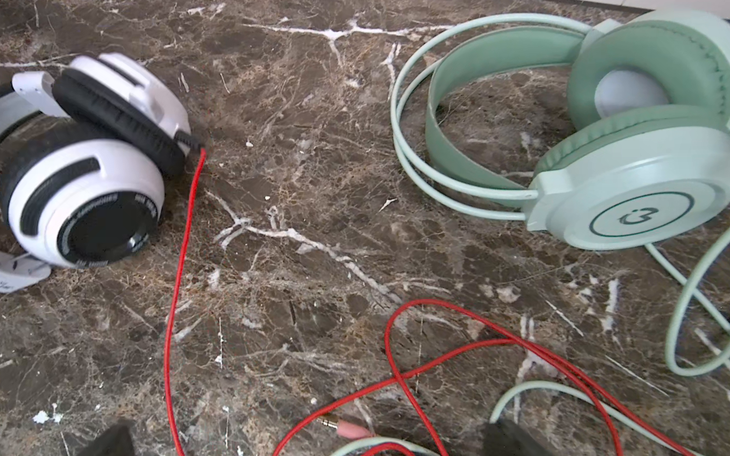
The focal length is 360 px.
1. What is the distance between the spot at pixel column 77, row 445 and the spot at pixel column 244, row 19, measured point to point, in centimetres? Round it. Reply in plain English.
The distance from the spot at pixel column 77, row 445 to the spot at pixel column 244, row 19 is 40 cm.
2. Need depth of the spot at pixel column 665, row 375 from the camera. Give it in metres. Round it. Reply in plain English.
The spot at pixel column 665, row 375 lies at roughly 0.27 m from the camera.
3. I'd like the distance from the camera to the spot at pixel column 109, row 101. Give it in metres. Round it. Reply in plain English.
Measured from the camera, the spot at pixel column 109, row 101 is 0.23 m away.
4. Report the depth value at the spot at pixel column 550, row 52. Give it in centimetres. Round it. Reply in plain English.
From the lens, the spot at pixel column 550, row 52 is about 33 cm away.
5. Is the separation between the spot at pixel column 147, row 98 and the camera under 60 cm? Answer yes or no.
Yes
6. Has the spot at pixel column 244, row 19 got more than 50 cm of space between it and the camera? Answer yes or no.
No
